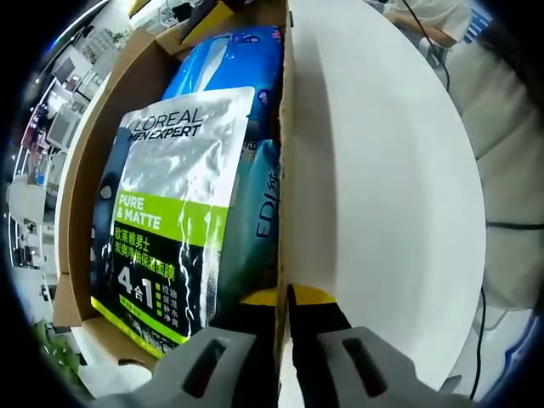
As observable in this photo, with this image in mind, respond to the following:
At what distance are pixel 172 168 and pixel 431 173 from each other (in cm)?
19.5

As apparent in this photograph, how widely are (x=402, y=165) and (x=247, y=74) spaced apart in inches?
5.48

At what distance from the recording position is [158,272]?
6.8 cm

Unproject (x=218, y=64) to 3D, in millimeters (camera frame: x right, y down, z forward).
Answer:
(-49, -110, 99)

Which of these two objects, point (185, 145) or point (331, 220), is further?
point (331, 220)

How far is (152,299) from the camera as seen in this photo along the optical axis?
0.066m

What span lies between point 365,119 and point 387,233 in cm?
10.0

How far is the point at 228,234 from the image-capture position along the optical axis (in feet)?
0.242

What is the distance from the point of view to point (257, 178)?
8.6 cm

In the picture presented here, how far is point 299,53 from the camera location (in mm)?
162

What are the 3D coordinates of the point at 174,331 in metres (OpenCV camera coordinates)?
(-0.055, 0.064, 0.063)

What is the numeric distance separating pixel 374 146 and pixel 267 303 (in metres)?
0.139

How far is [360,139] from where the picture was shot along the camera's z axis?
13.3 cm

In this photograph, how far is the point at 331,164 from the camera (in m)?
0.132

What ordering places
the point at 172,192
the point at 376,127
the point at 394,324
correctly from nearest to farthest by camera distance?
the point at 172,192 → the point at 394,324 → the point at 376,127

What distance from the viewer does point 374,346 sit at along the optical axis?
0.045m

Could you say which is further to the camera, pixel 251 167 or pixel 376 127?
pixel 376 127

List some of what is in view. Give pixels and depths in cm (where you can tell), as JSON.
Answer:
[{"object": "teal pack", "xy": [255, 222]}, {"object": "cardboard shoe box", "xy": [89, 170]}, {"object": "blue soft pack", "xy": [229, 63], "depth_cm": 9.8}]
